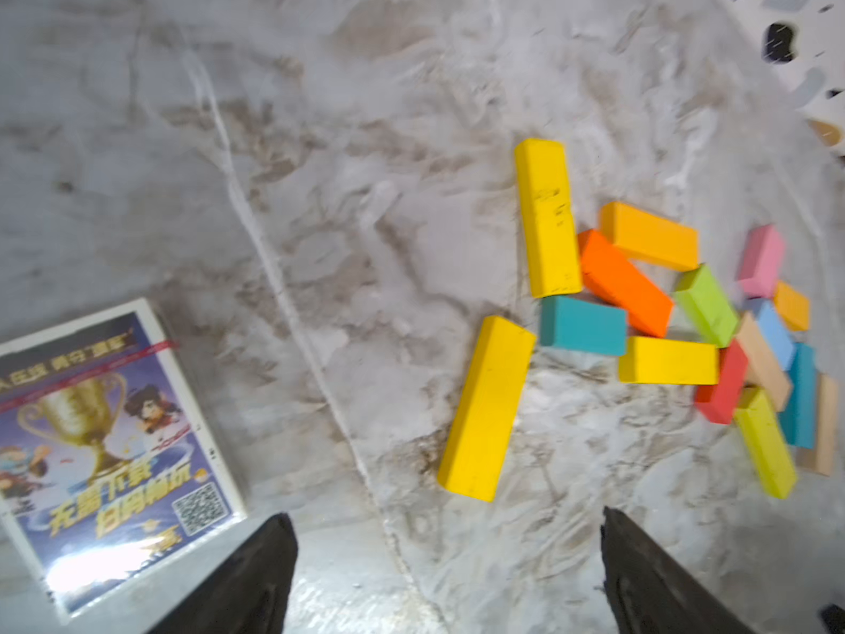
The distance from the gripper fingertips to the printed card is what?
Answer:
About 0.127 m
